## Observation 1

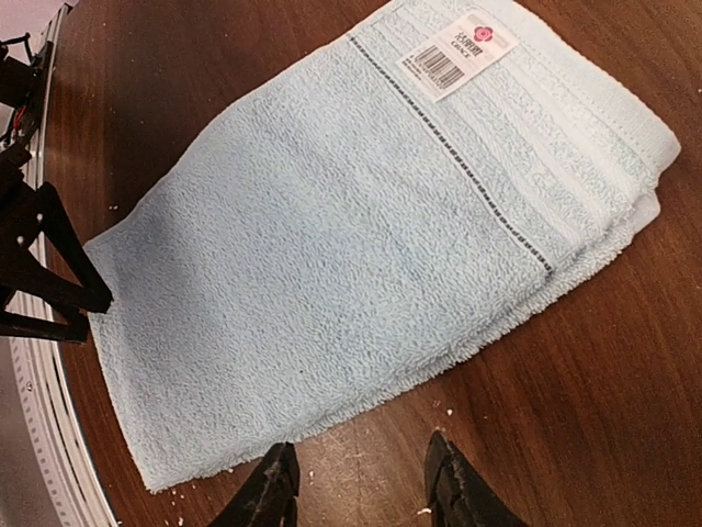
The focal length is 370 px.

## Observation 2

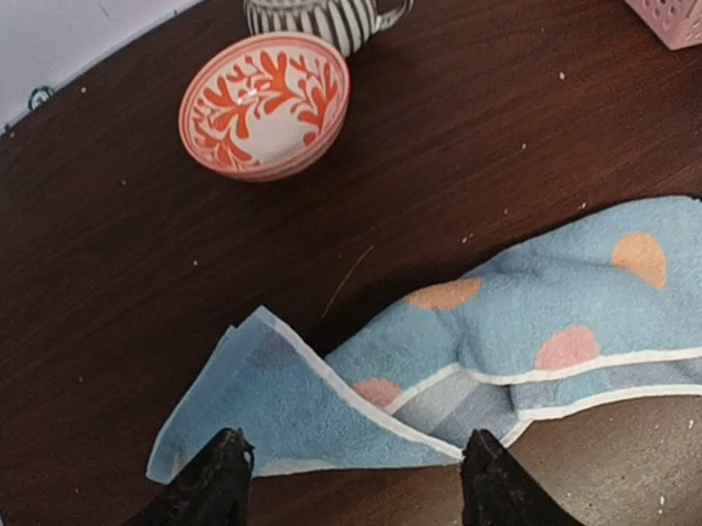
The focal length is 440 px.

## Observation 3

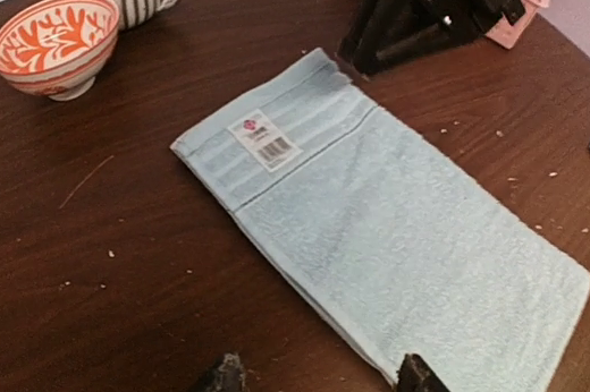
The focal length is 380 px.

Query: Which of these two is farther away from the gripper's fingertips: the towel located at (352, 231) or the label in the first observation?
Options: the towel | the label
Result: the label
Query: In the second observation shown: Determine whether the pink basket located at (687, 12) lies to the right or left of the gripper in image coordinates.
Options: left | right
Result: right
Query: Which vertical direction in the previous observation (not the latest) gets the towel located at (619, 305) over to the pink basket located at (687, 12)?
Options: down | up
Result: up
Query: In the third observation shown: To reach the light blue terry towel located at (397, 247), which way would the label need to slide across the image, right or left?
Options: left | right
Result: right
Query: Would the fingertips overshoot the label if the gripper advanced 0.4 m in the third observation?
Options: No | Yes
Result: Yes
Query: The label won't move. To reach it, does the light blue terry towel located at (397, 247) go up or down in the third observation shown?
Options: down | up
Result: up
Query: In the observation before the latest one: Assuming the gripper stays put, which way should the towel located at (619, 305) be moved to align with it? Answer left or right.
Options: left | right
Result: left
